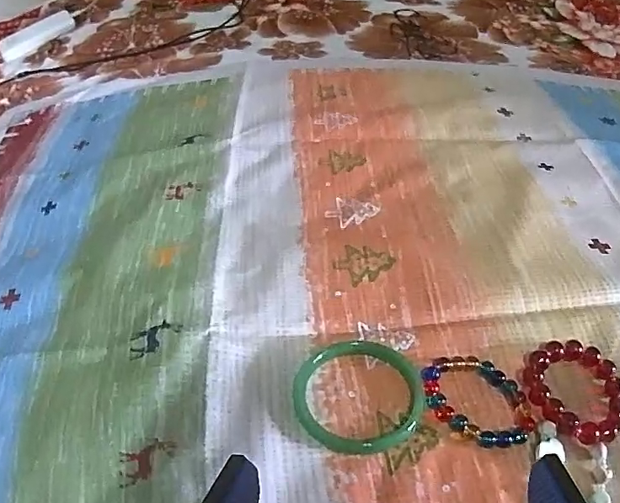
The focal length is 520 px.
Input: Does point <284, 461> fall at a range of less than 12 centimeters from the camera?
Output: no
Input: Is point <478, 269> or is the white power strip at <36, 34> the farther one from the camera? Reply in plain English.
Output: The white power strip at <36, 34> sits farther back.
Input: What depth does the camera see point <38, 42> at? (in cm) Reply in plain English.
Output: The camera is 76.1 centimeters from point <38, 42>.
